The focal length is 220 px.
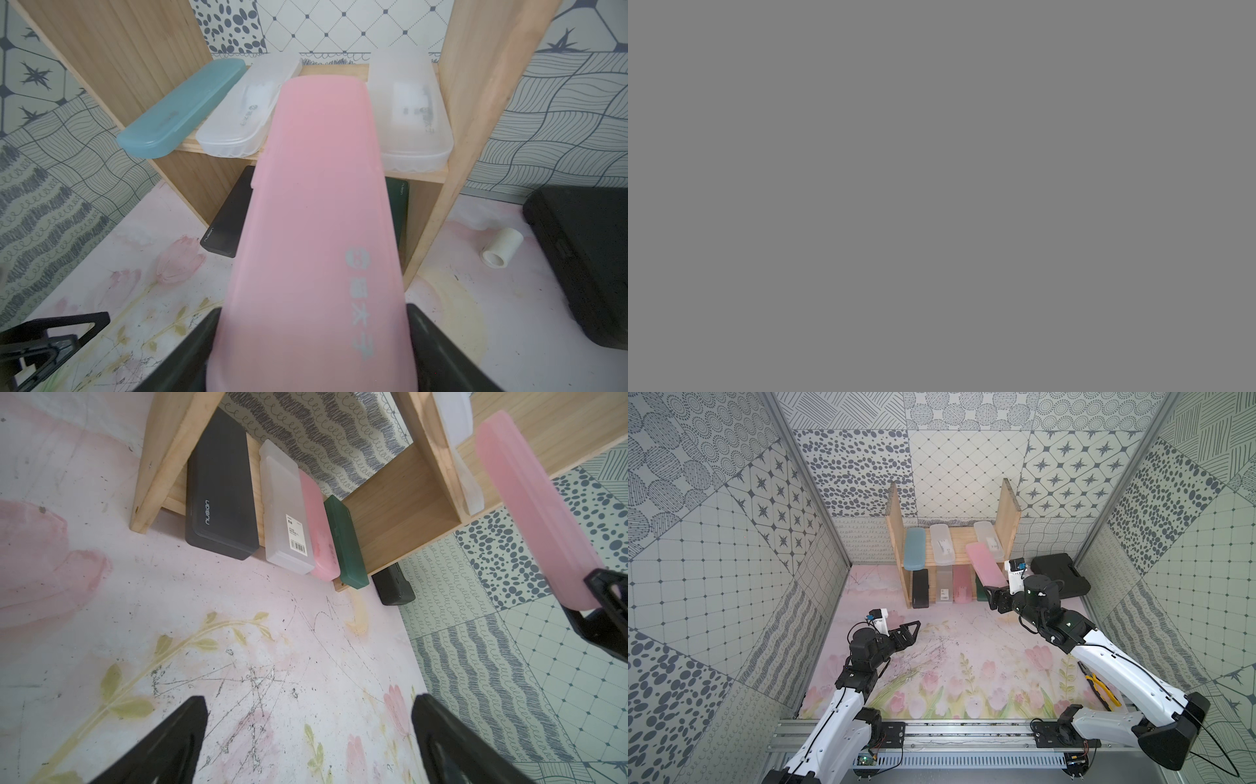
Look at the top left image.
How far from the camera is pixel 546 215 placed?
38.9 centimetres

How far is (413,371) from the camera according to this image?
76mm

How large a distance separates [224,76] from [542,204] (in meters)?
0.586

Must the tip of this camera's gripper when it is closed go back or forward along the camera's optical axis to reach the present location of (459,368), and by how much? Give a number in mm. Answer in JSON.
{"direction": "back", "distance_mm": 33}

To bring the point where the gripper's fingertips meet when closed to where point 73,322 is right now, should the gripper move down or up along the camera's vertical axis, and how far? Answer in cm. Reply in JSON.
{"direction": "down", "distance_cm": 10.3}

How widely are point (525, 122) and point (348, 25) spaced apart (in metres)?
0.354

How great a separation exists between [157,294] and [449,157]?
55.5 cm

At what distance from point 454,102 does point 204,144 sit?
246 millimetres

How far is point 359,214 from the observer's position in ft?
0.359

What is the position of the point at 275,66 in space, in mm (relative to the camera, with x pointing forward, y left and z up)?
(326, 51, 173)

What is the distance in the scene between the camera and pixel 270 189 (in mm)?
119

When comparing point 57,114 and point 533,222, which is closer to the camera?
point 533,222

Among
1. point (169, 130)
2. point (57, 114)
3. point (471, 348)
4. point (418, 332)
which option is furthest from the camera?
point (57, 114)

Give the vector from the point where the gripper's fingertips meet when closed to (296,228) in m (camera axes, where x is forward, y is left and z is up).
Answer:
(0.009, 0.007, 0.034)

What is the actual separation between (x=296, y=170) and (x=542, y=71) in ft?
1.484

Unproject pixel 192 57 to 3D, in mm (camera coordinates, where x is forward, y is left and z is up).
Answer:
(359, 193, 205)

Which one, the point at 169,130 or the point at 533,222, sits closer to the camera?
the point at 169,130

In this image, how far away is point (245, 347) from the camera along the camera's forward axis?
0.261ft

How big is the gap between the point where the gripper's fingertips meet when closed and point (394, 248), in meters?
0.046

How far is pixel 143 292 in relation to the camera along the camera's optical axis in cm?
45.8

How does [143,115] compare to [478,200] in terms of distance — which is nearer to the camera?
[143,115]

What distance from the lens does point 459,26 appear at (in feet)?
0.700

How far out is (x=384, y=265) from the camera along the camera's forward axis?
9.5cm

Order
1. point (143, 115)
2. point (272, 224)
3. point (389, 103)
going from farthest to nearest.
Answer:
point (143, 115)
point (389, 103)
point (272, 224)

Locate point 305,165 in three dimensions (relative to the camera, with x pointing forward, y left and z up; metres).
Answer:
(0.128, 0.003, 0.014)

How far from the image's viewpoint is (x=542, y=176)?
0.447m

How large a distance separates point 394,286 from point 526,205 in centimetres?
52.6
